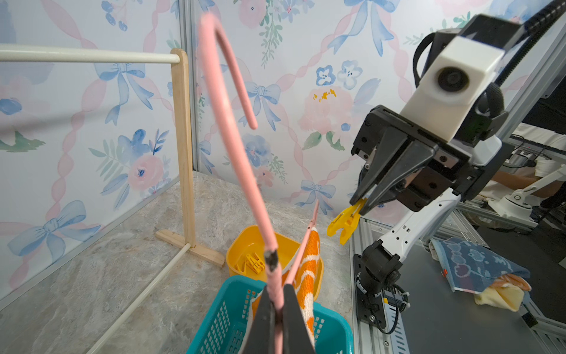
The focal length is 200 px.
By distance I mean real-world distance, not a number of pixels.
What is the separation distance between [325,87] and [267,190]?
1.525 feet

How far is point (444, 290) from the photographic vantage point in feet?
1.994

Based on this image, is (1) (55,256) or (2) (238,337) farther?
(1) (55,256)

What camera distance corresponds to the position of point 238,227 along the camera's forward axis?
2.187ft

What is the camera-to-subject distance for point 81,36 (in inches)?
16.89

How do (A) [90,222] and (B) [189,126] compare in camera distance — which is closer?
(B) [189,126]

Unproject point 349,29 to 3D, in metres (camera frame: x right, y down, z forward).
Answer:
(0.203, -0.406, 0.567)

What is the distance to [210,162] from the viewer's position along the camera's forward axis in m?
0.908

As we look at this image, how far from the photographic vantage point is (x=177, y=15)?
25.19 inches

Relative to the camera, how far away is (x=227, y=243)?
60.8cm

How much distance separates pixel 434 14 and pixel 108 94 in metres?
0.866

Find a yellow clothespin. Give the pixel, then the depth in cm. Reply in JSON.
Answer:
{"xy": [346, 220], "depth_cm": 18.2}

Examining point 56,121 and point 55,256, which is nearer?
point 56,121

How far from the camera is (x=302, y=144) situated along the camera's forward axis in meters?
0.762

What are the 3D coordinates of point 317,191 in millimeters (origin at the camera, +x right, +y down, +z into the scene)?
(163, 44, 837)

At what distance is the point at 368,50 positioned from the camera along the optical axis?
57.8 centimetres

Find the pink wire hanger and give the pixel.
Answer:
(242, 165)

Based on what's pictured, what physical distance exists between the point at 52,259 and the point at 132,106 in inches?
16.22

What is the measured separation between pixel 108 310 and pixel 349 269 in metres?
0.611
